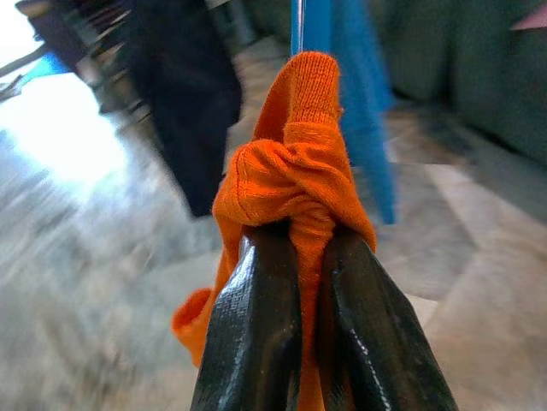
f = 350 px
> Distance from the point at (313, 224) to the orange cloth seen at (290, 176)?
A straight line from the orange cloth seen at (290, 176) to the point at (313, 224) would be 1.2cm long.
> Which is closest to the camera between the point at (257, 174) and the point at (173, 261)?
Of the point at (257, 174) and the point at (173, 261), the camera is closer to the point at (257, 174).
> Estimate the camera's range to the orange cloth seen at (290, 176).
From the viewpoint of this photo, the orange cloth seen at (290, 176) is 7.2cm away.
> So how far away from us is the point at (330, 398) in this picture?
Seen from the camera, the point at (330, 398) lies at a depth of 6.6cm.
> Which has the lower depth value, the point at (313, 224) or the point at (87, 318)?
Between the point at (313, 224) and the point at (87, 318), the one that comes first in depth is the point at (313, 224).
